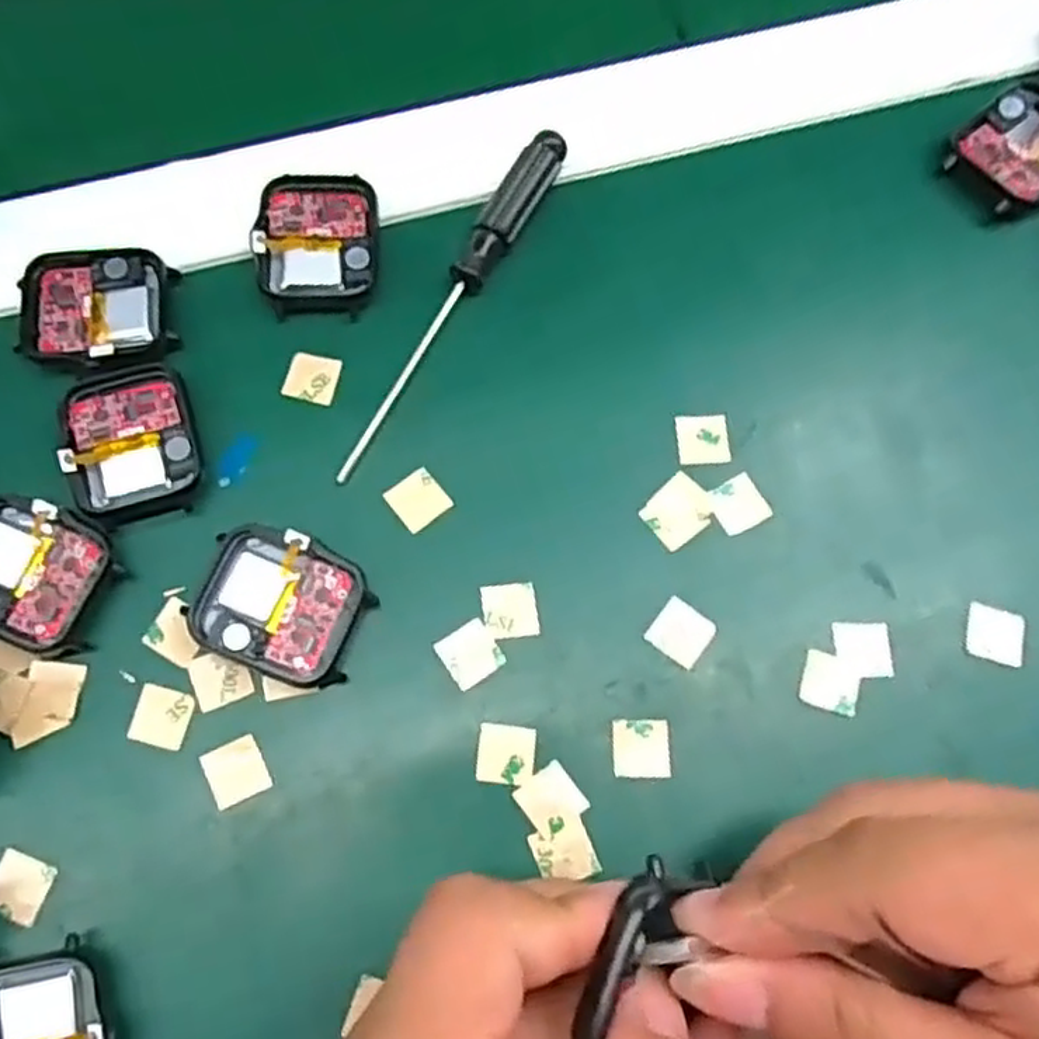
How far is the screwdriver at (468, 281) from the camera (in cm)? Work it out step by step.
Opposite edges: (563, 136), (336, 477)
True size parallel to the image plane ≈ 12.7 cm
Size in pixels = √((563 - 336)² + (477 - 136)²) = 410 px
Focal length ≈ 920 px
Depth = focal length × true size / size in pixels = 920 × 12.7 / 410 = 28.5 cm
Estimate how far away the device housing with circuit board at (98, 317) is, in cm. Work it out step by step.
Opposite edges: (20, 310), (171, 310)
True size parallel to the image plane ≈ 4.6 cm
Size in pixels = 171 - 20 = 151 px
Depth = focal length × true size / size in pixels = 920 × 4.6 / 151 = 28.0 cm
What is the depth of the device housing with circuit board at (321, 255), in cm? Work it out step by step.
Opposite edges: (311, 175), (311, 312)
True size parallel to the image plane ≈ 4.3 cm
Size in pixels = 312 - 175 = 137 px
Depth = focal length × true size / size in pixels = 920 × 4.3 / 137 = 28.9 cm
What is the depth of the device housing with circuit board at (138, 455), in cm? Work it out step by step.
Opposite edges: (111, 373), (146, 517)
True size parallel to the image plane ≈ 4.3 cm
Size in pixels = √((146 - 111)² + (517 - 373)²) = 148 px
Depth = focal length × true size / size in pixels = 920 × 4.3 / 148 = 26.7 cm
